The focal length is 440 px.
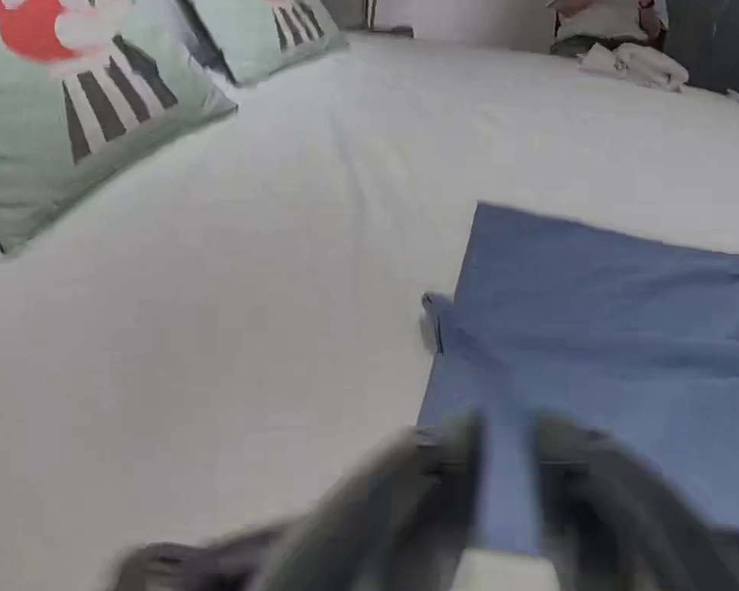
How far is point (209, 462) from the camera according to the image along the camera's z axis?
0.25m

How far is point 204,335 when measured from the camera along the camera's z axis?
31.9 centimetres

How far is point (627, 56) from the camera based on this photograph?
2.754 feet

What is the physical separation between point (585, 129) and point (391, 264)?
1.479 ft

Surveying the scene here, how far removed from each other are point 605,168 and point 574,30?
48.37 inches

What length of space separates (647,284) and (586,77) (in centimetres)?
80.2

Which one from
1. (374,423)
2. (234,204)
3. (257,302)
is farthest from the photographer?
(234,204)

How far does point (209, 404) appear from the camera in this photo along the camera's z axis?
10.88 inches

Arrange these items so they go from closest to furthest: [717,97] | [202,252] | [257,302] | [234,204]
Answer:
[257,302], [202,252], [234,204], [717,97]

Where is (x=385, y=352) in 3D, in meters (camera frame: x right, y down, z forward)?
(0.010, 0.038, 0.298)

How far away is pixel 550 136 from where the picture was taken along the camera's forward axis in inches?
22.25

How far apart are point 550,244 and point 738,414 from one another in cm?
22.0

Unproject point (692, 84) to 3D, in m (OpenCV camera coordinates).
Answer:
(2.009, -1.352, 2.020)

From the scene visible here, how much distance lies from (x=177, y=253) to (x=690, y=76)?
301.4 cm

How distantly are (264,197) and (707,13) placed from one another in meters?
2.90

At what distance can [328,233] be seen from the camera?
15.88 inches

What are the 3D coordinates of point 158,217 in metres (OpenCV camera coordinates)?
(-0.228, -0.071, 0.437)

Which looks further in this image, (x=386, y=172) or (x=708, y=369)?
(x=386, y=172)

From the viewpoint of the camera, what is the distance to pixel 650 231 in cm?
37.9

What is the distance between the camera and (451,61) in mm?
917

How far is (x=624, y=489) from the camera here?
65 millimetres

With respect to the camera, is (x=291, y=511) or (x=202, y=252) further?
(x=202, y=252)

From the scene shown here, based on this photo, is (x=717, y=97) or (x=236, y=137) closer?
(x=236, y=137)
